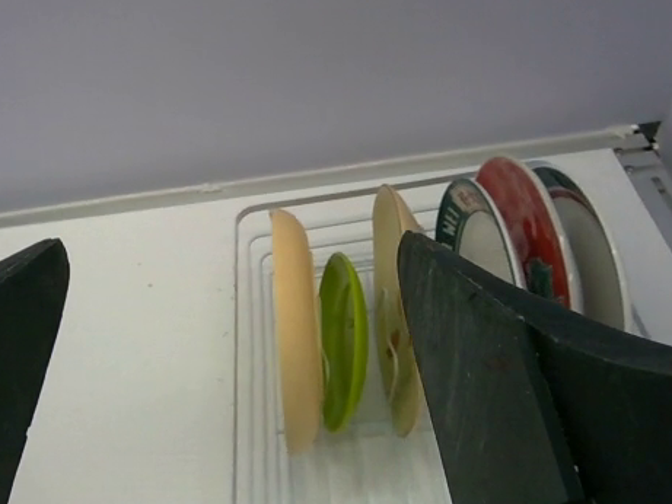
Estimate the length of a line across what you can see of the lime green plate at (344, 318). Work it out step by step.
Real span ≈ 13.4 cm
Opposite edges: (342, 254), (346, 424)
Span in the image = √((346 - 342)² + (424 - 254)²) = 170 px
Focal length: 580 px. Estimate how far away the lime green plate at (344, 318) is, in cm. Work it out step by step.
Depth = focal length × real span / span in the image = 580 × 13.4 / 170 = 45.7 cm
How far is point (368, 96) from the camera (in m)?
0.671
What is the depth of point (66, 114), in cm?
69.7
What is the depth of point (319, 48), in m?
0.624
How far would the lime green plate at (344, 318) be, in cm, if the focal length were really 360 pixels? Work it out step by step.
Depth = focal length × real span / span in the image = 360 × 13.4 / 170 = 28.4 cm
